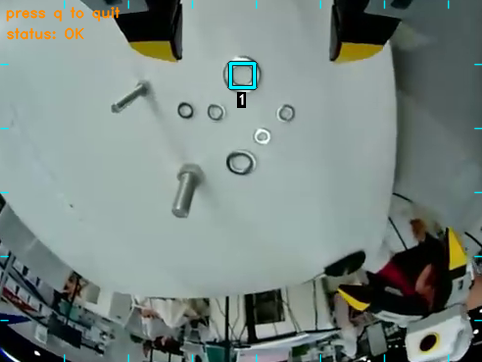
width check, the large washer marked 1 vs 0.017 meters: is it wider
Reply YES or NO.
YES
